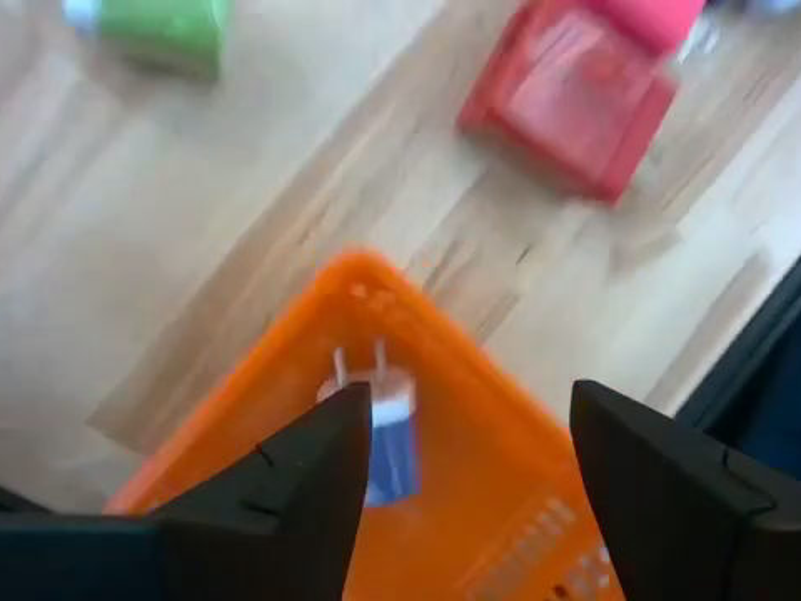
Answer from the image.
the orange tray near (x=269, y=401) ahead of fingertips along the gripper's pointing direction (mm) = 51
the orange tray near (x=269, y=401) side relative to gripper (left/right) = left
